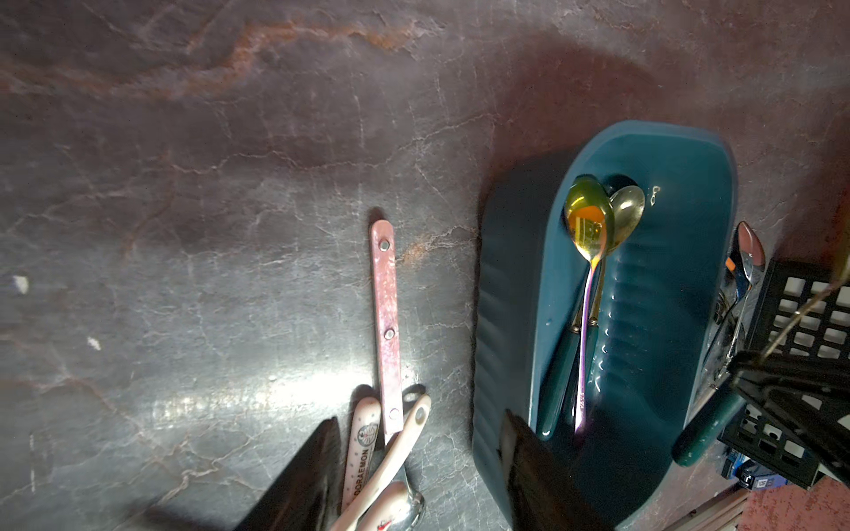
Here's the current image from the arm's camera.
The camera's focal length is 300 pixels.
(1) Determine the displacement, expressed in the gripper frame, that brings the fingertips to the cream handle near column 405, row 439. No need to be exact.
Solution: 0 inches left, 3 inches down, 2 inches forward
